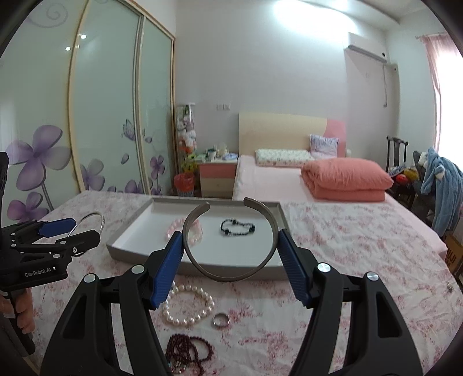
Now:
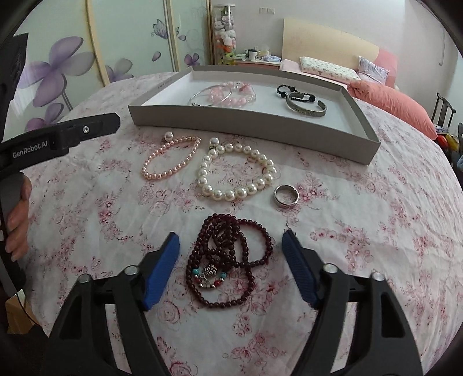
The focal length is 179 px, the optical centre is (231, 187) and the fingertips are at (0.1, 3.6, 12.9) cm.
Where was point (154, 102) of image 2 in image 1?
[123, 237]
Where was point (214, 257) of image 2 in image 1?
[178, 357]
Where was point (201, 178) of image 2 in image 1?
[165, 311]
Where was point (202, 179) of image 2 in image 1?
[165, 312]
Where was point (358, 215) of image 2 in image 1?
[279, 322]
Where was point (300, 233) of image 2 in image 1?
[231, 342]
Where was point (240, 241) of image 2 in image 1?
[192, 348]
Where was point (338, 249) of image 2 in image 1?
[260, 348]
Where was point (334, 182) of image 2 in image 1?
[259, 303]
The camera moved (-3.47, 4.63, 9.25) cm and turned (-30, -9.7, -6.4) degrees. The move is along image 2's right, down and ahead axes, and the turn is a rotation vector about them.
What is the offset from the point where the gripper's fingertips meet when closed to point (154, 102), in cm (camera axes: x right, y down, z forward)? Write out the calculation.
Same point in image 1: (123, 237)
Lens distortion: too large to triangulate
Estimated depth ~ 25.4 cm
Right of the camera ~ -12.8 cm
Down from the camera ~ -14.3 cm
Offset = (right, down, depth) - fingertips = (-12.8, -14.3, 25.4) - (0.1, 3.6, 12.9) = (-12.9, -17.9, 12.5) cm
Between the fingers? no
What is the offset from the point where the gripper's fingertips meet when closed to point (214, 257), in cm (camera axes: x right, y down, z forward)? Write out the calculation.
Same point in image 1: (178, 357)
Lens distortion: too large to triangulate
Estimated depth ~ 11.5 cm
Right of the camera ~ -1.1 cm
Down from the camera ~ 4.7 cm
Offset = (right, down, depth) - fingertips = (-1.1, 4.7, 11.5) - (0.1, 3.6, 12.9) = (-1.2, 1.1, -1.4) cm
Between the fingers? yes
